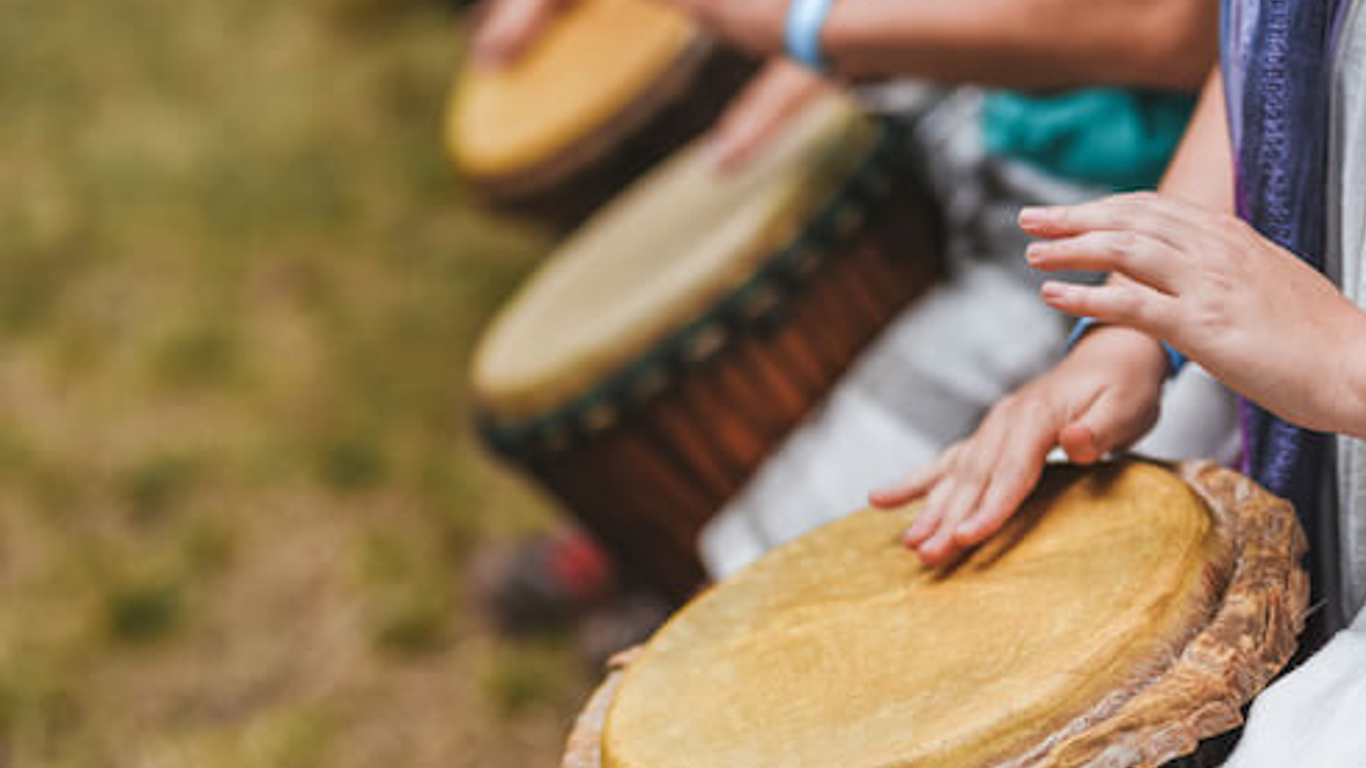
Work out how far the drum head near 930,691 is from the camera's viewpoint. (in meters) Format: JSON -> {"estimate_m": 1.043}
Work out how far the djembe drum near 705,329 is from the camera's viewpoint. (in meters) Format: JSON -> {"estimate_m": 1.521}
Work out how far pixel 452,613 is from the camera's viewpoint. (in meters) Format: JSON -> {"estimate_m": 2.144}
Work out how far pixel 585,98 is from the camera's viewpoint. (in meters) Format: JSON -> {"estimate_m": 1.870}
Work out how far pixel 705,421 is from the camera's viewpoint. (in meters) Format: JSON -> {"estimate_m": 1.562}
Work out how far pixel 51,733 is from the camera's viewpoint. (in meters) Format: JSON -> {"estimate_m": 2.053}
